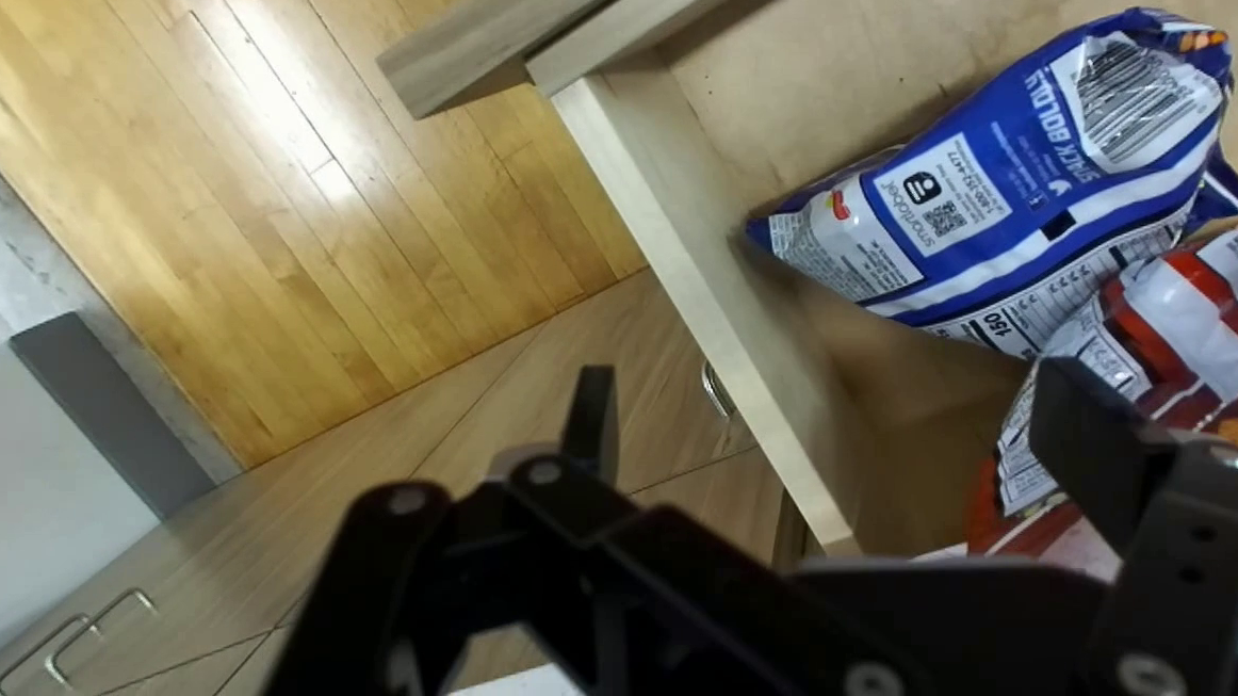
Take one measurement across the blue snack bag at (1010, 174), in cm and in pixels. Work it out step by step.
True size ≈ 7.3 cm
Opposite edges: (966, 101), (1086, 301)
Size in pixels = √((1086 - 966)² + (301 - 101)²) = 233 px
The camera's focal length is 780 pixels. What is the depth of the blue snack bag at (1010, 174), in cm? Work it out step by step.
Depth = focal length · true size / size in pixels = 780 · 7.3 / 233 = 24.4 cm
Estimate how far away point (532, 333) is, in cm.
110.6
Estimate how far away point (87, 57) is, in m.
1.199
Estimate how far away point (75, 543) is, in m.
1.272
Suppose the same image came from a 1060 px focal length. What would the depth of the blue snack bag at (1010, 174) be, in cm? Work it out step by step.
Depth = focal length · true size / size in pixels = 1060 · 7.3 / 233 = 33.2 cm
